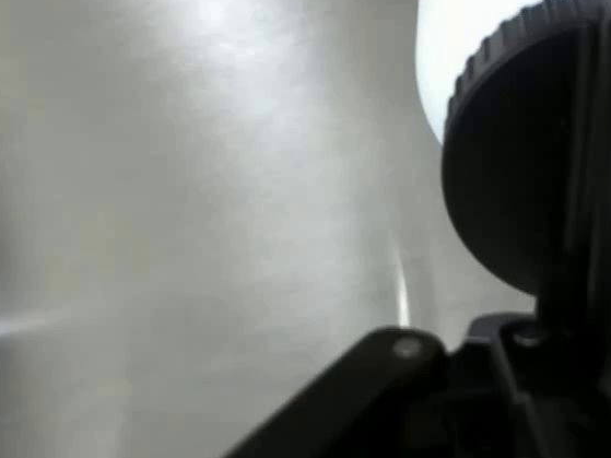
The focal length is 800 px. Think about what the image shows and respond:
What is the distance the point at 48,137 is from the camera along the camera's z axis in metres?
0.488

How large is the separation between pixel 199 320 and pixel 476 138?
1.423 ft

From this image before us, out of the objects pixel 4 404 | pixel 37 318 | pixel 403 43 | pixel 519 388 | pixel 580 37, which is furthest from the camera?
pixel 4 404

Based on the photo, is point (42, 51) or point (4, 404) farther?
point (4, 404)

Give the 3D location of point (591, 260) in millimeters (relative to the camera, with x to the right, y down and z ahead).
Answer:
(48, 5, 130)

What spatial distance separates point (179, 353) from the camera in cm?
58.8

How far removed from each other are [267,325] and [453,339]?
0.128 m

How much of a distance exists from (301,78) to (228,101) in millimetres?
44

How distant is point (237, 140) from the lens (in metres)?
0.471

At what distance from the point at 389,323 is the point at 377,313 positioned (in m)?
0.012

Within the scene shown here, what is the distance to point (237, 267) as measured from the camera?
1.744 ft

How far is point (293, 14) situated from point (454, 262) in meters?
0.188

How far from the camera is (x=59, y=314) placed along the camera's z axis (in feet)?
1.894

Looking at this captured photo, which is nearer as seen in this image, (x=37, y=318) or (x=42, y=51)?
(x=42, y=51)

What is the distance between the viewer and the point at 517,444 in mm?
96

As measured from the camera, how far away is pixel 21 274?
55.8 cm

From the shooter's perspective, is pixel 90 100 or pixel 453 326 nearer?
pixel 90 100

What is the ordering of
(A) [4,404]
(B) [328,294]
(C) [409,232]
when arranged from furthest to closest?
(A) [4,404]
(B) [328,294]
(C) [409,232]

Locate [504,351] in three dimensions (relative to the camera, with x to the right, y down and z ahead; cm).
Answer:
(3.1, 1.9, 12.1)

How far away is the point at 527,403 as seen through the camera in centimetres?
9.9

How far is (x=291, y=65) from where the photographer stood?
1.430ft

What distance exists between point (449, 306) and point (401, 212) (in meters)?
0.085

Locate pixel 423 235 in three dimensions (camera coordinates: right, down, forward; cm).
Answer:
(7.4, 0.4, 49.6)
